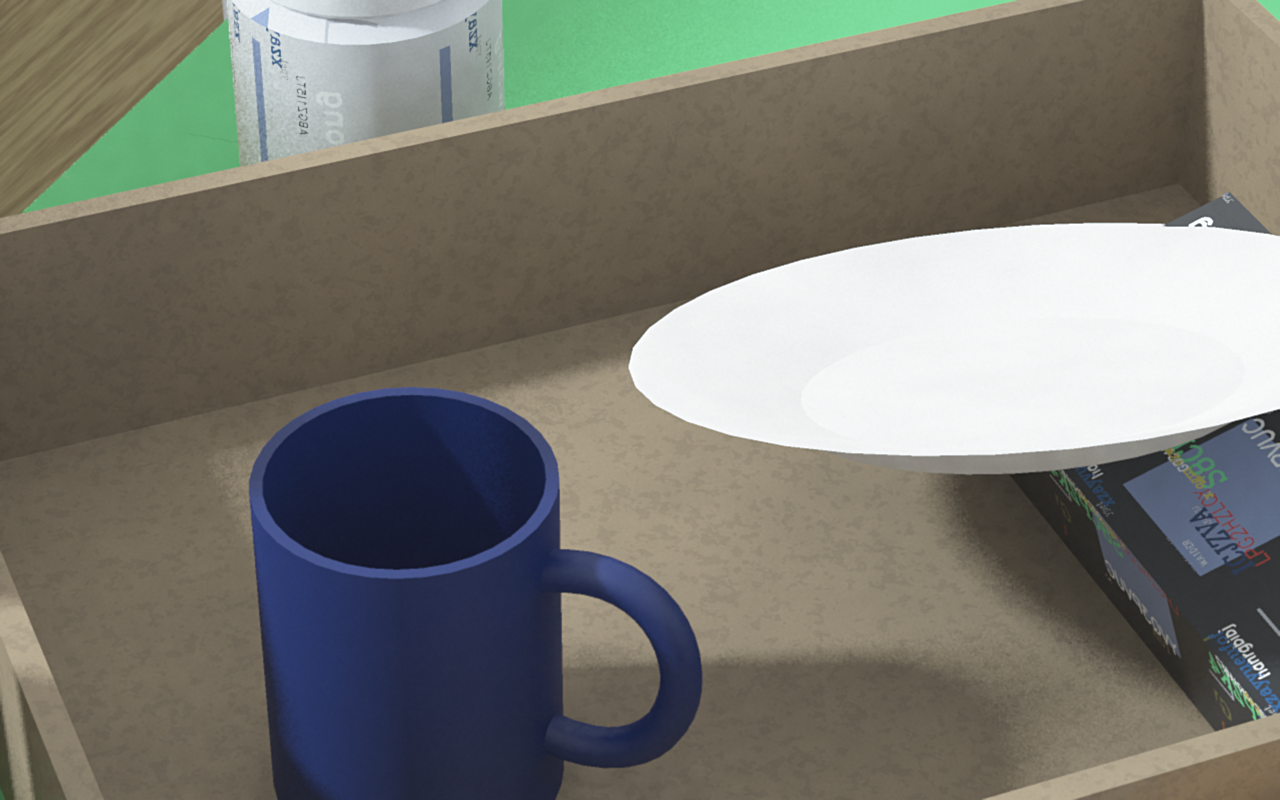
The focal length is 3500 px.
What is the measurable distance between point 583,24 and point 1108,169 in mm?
191

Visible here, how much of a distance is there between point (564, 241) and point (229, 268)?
0.320 ft

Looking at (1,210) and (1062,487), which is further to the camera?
(1,210)

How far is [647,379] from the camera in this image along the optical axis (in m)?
0.849

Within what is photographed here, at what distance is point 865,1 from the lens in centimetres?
114.7

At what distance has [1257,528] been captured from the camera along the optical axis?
0.848m

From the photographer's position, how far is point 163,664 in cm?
87.8

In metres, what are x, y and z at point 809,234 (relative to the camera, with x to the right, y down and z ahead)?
(0.049, -0.048, 1.010)

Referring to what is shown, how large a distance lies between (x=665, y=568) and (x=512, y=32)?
0.280m

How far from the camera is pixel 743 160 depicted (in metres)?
0.985

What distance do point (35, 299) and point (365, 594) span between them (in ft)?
0.629

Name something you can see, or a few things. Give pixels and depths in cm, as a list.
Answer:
- plate (984, 347): 89.4 cm

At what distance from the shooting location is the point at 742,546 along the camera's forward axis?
36.06 inches

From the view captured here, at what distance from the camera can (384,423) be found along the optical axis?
2.706 ft

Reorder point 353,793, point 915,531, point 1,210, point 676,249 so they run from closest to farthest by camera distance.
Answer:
point 353,793
point 915,531
point 676,249
point 1,210

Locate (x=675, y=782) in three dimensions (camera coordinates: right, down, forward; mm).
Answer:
(9, 92, 844)

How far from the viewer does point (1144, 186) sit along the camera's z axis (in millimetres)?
1050

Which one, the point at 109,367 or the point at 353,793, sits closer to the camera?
the point at 353,793
